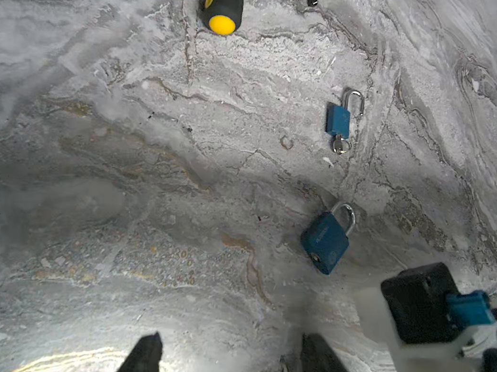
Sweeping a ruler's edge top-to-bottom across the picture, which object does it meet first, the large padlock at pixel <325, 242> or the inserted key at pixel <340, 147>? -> the inserted key
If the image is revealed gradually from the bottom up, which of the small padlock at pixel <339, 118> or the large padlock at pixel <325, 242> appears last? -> the small padlock
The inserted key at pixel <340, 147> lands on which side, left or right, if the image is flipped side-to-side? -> left
